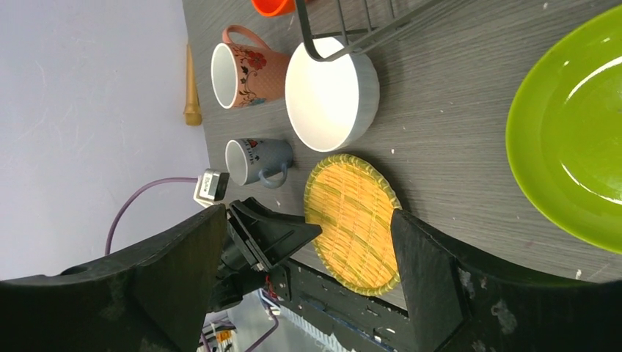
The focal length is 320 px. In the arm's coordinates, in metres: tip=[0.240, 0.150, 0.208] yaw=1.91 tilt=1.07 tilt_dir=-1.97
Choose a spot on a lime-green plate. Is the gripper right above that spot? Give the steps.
Lime-green plate: pixel (573, 139)
Going straight down, the gripper lands at: (497, 163)
Error right in the picture ≈ 0.048 m
Error up in the picture ≈ 0.025 m
Picture right, in the arm's axes = (cos(yaw), sin(yaw)) = (cos(1.91), sin(1.91)) = (-0.333, 0.943)
Picture up, in the arm's axes = (-sin(yaw), cos(yaw)) = (-0.943, -0.333)
Move = error right * picture right + error up * picture up = 0.048 * (-0.333, 0.943) + 0.025 * (-0.943, -0.333) = (-0.040, 0.037) m
Goal = tip + move = (0.240, 0.150) + (-0.040, 0.037) = (0.200, 0.187) m
Distance to move = sqrt((-0.040)^2 + 0.037^2) = 0.054 m
Lined up (within 0.02 m)? 0.054 >= 0.02, so no
